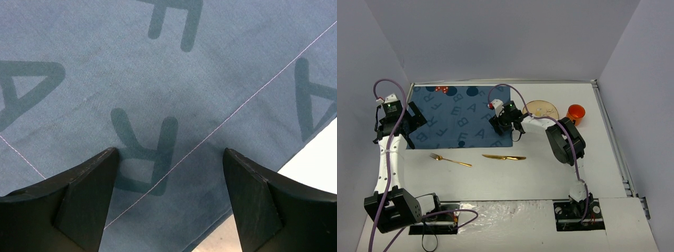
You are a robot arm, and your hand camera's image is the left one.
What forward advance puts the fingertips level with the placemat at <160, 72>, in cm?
4.0 centimetres.
